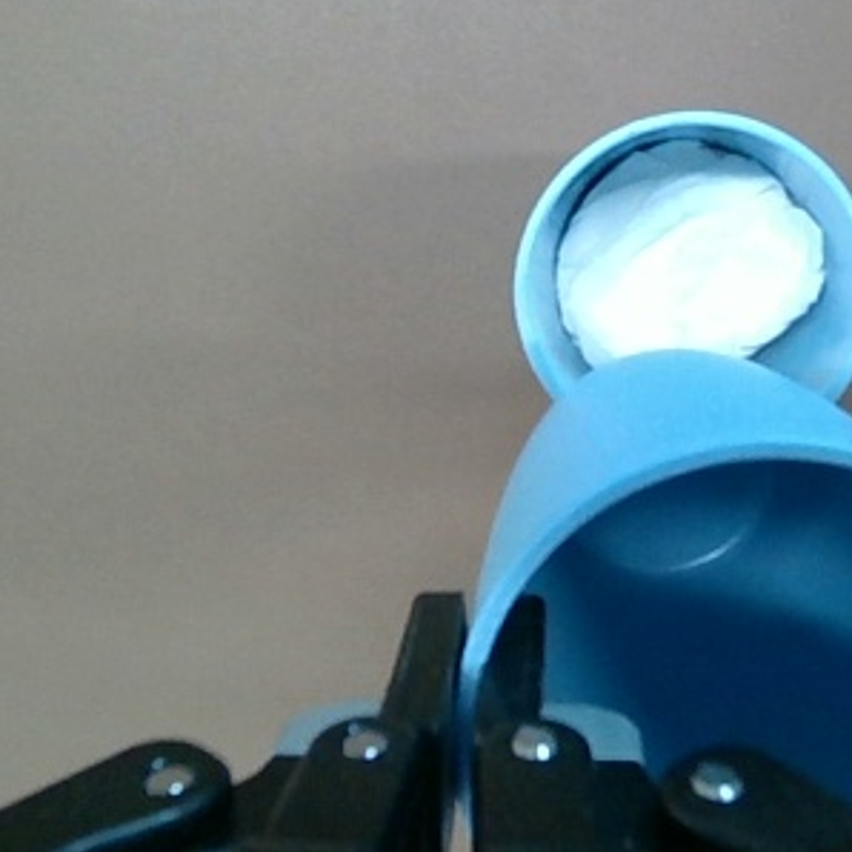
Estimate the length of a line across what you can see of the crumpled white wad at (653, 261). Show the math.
Real size ~ 6.8 cm
Endpoints: (557, 267), (823, 252)
Apparent size = sqrt((823 - 557)**2 + (267 - 252)**2) = 266 px
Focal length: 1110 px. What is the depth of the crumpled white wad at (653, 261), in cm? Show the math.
Depth = focal length * real size / apparent size = 1110 * 6.8 / 266 = 28.4 cm
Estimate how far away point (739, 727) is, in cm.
20.2
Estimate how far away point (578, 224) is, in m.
0.293
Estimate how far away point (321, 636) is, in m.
0.371
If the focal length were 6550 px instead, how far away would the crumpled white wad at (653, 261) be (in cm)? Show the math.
Depth = focal length * real size / apparent size = 6550 * 6.8 / 266 = 167.4 cm
